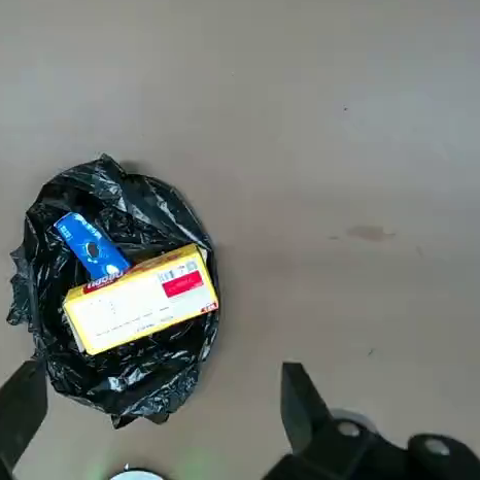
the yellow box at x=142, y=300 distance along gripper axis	39.1 cm.
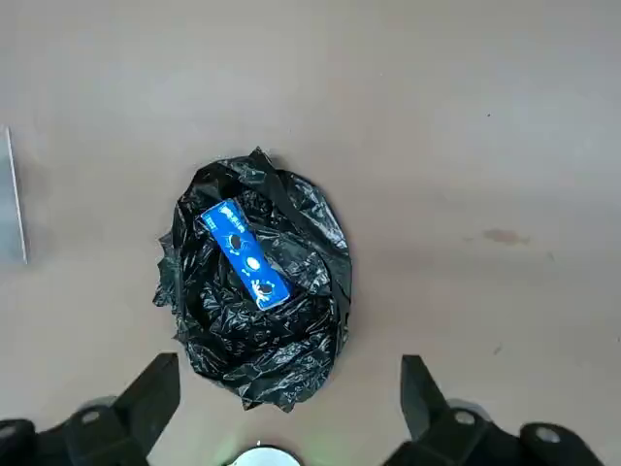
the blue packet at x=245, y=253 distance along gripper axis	40.6 cm.
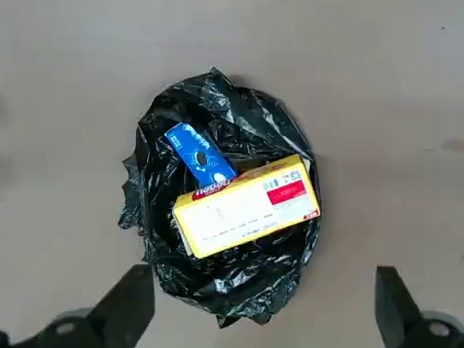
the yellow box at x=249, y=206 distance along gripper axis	38.8 cm.
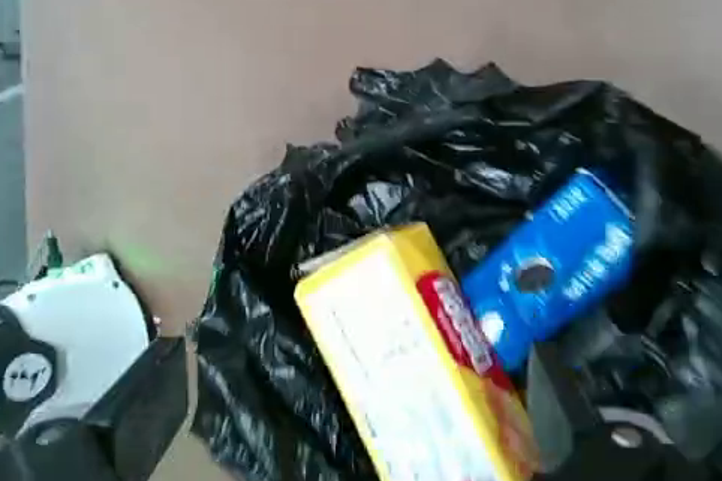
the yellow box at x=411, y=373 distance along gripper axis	15.5 cm.
